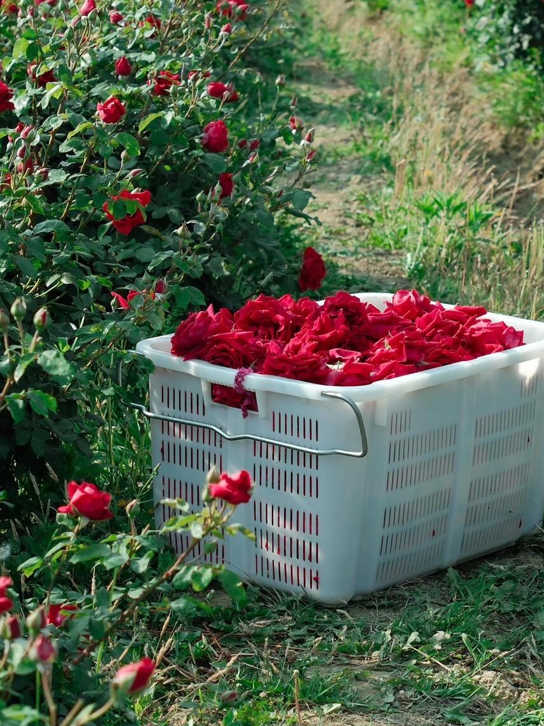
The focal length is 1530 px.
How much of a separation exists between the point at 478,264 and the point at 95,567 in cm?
262

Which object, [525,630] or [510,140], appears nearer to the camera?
[525,630]

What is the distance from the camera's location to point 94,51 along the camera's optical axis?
367 cm

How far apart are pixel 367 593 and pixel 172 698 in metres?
0.59

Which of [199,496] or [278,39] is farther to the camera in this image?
[278,39]

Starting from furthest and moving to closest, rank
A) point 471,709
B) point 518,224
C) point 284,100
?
point 518,224, point 284,100, point 471,709

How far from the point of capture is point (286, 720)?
2.76 metres

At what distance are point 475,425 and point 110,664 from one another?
1.04 meters

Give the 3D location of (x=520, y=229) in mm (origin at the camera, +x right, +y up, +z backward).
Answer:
(967, 520, -5907)

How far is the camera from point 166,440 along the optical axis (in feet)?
10.9

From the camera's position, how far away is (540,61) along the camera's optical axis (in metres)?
7.15

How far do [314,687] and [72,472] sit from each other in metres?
0.76

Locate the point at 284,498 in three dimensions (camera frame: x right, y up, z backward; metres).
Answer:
(0.03, -0.27, -3.10)

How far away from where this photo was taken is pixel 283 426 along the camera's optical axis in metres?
3.05

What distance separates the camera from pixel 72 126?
11.6ft

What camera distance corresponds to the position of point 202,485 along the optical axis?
320 cm

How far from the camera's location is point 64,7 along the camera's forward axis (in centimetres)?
405

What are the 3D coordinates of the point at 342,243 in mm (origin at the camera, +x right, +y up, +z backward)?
(247, 418, -5370)

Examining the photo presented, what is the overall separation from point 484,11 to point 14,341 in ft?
16.1

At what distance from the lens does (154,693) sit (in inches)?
110

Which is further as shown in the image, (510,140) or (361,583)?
(510,140)

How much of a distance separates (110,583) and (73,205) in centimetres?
115

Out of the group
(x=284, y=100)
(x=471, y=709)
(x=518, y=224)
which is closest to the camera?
(x=471, y=709)
